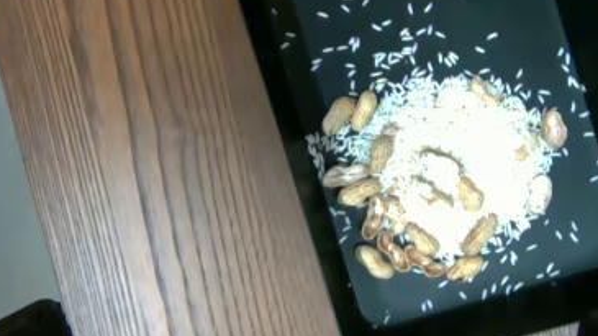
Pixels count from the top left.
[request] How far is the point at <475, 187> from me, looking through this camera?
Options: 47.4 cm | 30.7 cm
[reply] 30.7 cm
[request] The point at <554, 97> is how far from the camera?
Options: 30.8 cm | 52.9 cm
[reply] 30.8 cm
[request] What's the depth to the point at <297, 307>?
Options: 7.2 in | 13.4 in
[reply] 13.4 in
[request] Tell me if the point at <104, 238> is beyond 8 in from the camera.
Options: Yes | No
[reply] Yes
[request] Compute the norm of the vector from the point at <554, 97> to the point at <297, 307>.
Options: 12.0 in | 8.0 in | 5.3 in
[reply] 8.0 in
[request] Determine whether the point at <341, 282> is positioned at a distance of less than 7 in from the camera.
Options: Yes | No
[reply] No
